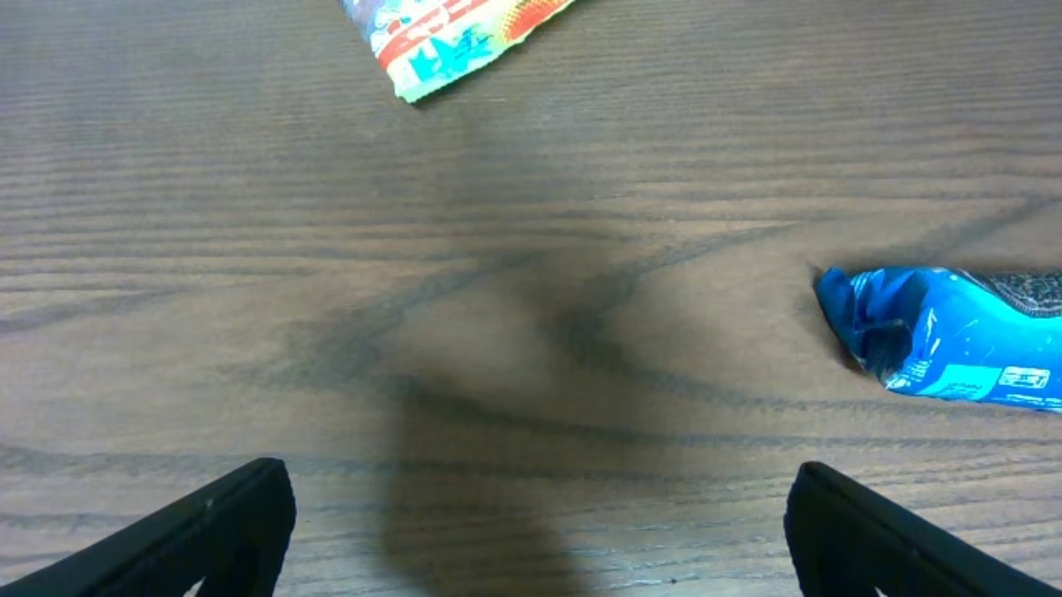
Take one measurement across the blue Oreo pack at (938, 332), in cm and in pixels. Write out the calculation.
Real size ≈ 4.1 cm
Edges: (936, 396), (941, 268)
Size in pixels = √((941 − 936)² + (396 − 268)²) = 128 px
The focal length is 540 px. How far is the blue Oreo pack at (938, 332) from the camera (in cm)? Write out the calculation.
Distance = focal length × real size / size in pixels = 540 × 4.1 / 128 = 17.3 cm
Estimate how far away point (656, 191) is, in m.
0.226
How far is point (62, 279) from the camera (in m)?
0.218
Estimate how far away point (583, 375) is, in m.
0.200
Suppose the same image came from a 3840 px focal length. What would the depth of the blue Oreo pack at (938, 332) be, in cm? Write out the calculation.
Distance = focal length × real size / size in pixels = 3840 × 4.1 / 128 = 123.0 cm
